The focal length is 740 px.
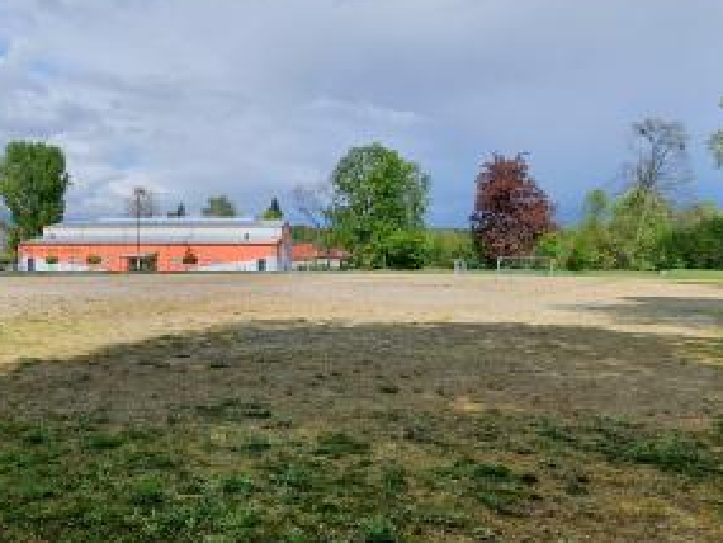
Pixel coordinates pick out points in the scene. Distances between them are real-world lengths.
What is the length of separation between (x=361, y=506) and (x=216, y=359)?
725 centimetres

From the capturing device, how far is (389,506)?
17.0ft

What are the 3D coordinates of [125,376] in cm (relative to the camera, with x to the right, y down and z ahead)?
(-336, 150, 999)

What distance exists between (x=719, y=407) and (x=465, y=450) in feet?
13.2

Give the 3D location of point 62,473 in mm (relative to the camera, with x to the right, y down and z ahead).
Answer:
(-2417, 1630, 5538)

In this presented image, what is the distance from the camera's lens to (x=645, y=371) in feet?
38.6

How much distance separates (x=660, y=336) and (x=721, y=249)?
6157 cm

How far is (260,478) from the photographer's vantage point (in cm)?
562

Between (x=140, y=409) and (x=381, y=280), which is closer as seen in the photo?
(x=140, y=409)

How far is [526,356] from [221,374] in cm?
542

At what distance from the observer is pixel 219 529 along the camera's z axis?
15.0 ft

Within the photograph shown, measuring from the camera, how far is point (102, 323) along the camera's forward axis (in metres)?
17.5

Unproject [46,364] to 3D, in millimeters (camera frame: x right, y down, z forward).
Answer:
(-4908, 1442, 10789)

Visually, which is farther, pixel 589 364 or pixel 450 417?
pixel 589 364

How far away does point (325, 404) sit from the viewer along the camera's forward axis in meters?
8.54

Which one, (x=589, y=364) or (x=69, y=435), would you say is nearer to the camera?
(x=69, y=435)

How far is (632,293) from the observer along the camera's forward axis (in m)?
35.8

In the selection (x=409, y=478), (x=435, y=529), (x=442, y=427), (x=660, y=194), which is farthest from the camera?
(x=660, y=194)

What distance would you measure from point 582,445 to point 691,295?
1135 inches

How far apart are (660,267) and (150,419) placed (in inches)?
3018

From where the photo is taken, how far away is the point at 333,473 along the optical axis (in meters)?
5.86

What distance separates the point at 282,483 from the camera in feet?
18.1

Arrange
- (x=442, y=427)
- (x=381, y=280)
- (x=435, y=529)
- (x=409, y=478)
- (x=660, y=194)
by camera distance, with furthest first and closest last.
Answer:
1. (x=660, y=194)
2. (x=381, y=280)
3. (x=442, y=427)
4. (x=409, y=478)
5. (x=435, y=529)
